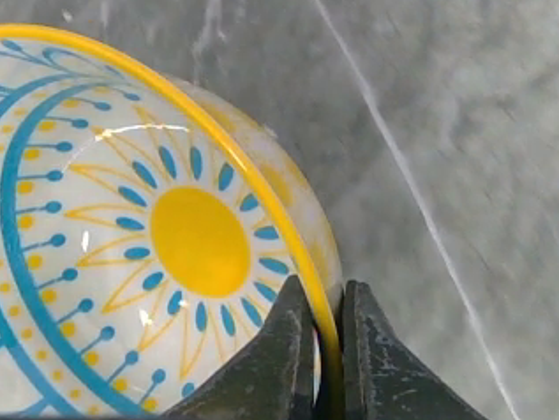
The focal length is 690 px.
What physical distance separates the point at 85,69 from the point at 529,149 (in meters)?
0.136

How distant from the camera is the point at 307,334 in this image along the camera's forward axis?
0.359 feet

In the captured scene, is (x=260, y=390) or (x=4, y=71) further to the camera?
(x=4, y=71)

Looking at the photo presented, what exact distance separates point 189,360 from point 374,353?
9.6cm

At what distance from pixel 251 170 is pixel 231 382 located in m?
0.041

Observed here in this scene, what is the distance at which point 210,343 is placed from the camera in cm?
18.4

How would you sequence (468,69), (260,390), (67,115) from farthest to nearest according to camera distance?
(468,69) > (67,115) > (260,390)

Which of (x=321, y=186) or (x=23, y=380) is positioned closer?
(x=23, y=380)

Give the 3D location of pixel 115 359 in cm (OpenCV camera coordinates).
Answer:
(-4.4, 4.0, 19.0)

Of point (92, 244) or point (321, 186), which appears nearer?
point (92, 244)

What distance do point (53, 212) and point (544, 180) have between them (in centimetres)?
14.5

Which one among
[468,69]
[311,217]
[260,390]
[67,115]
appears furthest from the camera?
[468,69]

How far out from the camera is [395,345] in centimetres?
10.3

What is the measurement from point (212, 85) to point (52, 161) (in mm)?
64

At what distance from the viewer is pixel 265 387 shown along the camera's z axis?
0.088m

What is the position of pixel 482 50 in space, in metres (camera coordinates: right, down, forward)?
(0.064, -0.050, 0.213)

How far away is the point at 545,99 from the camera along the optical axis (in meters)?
0.211

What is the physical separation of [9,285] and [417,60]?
0.135 meters

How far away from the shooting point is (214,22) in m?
0.223

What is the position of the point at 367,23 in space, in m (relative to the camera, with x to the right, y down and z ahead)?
(0.028, -0.059, 0.217)

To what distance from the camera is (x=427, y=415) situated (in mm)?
77

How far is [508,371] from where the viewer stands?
0.214 metres

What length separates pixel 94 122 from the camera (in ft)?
0.559
